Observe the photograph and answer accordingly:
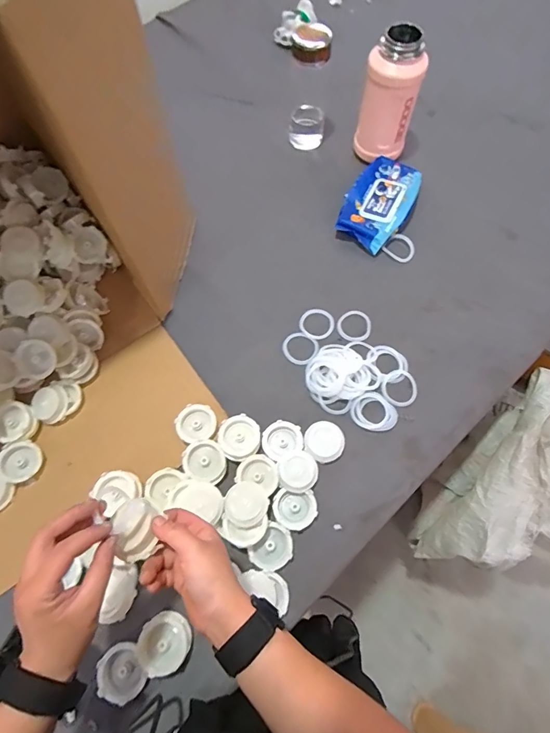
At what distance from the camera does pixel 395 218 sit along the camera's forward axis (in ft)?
2.469

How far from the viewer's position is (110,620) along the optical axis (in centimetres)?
50.8

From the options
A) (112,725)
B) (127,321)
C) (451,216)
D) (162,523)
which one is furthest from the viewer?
(451,216)

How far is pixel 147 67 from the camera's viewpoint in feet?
1.815

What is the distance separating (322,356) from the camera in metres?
0.658

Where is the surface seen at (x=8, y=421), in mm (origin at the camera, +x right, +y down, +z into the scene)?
(-396, 81, 609)

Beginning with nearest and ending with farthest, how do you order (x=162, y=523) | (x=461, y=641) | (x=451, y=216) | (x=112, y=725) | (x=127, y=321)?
(x=162, y=523) < (x=112, y=725) < (x=127, y=321) < (x=451, y=216) < (x=461, y=641)

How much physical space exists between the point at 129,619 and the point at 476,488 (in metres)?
0.639

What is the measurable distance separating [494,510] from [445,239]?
0.515m

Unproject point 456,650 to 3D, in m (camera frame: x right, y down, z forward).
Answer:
(0.495, 0.775, 1.121)

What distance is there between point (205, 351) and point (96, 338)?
0.179 meters

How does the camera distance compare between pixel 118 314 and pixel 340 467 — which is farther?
pixel 118 314

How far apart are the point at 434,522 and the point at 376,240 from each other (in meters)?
0.599

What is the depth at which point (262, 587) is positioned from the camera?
0.528 meters

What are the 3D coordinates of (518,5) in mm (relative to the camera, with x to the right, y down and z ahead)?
(650, -963, 1094)

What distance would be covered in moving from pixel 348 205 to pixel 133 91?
0.401 meters

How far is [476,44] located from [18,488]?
1385 mm

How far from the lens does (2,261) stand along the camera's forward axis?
2.133 ft

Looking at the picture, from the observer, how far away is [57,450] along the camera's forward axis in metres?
0.617

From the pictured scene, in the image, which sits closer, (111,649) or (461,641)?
(111,649)

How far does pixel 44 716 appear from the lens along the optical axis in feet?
1.049

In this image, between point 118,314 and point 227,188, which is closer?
point 118,314

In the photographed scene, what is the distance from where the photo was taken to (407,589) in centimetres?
119.1
